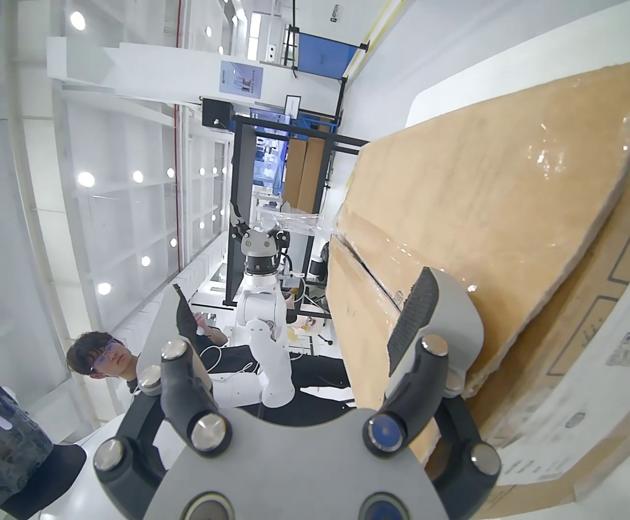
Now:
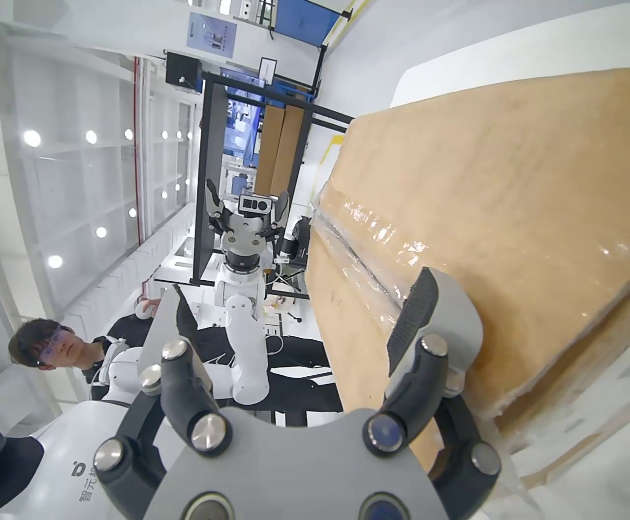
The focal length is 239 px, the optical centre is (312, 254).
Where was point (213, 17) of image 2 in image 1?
[242, 64]
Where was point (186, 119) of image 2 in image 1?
[221, 156]
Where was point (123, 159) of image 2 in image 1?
[166, 195]
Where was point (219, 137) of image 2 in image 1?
[249, 169]
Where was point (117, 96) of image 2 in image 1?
[161, 139]
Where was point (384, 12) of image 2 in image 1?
[398, 40]
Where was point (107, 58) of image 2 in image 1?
[151, 107]
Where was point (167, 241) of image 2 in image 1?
[204, 267]
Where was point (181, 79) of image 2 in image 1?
[215, 121]
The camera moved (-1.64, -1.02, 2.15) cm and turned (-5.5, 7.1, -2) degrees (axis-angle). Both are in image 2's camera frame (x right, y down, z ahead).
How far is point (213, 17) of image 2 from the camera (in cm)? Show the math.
In image 1: (242, 64)
Lens distortion: too large to triangulate
Depth by eye ≈ 313.3 cm
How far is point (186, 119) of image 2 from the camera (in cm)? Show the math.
In image 1: (221, 156)
Lens distortion: small
With the camera's turn undone = (221, 156) rotated by (5.5, -7.1, 2) degrees = (184, 117)
Disparity in x = 184 − 186 = -2 px, too small to triangulate
Depth by eye ≈ 506.6 cm
